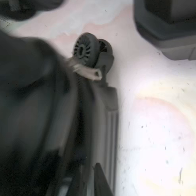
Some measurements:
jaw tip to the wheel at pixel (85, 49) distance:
13.9 centimeters
